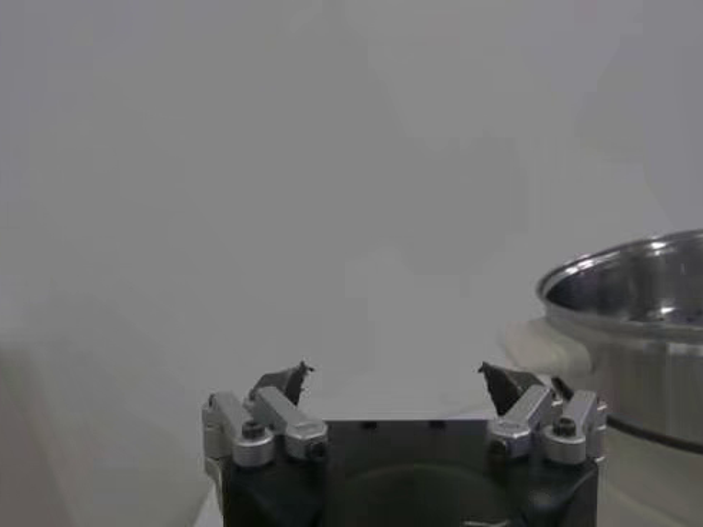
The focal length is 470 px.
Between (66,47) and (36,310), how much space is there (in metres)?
0.333

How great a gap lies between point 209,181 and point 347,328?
0.265 m

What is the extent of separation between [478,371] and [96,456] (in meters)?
0.550

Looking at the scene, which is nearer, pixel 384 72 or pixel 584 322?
pixel 584 322

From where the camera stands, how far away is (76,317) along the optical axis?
0.633 meters

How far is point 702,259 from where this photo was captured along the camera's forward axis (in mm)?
424

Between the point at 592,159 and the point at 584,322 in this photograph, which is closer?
the point at 584,322

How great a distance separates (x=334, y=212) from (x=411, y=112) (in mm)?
163

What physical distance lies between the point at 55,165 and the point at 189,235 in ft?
0.605

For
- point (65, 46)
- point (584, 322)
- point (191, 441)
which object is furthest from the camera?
point (191, 441)

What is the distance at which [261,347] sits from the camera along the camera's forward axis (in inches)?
25.52

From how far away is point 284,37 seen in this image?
0.587m

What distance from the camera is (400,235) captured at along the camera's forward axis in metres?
0.628

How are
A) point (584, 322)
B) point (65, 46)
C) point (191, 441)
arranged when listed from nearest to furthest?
point (584, 322) < point (65, 46) < point (191, 441)

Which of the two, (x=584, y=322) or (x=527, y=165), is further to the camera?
(x=527, y=165)

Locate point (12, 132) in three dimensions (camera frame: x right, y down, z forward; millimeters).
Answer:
(-418, -161, 594)

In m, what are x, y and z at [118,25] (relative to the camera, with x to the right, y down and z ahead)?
(-0.283, -0.289, 0.580)

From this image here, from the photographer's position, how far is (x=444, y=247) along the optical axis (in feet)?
2.069

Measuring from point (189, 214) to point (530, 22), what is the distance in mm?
499

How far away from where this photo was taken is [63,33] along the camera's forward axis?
57.9cm

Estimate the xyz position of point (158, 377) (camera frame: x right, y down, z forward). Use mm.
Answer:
(-263, 155, 650)

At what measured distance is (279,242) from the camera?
0.626 meters

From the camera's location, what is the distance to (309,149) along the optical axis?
1.994 feet
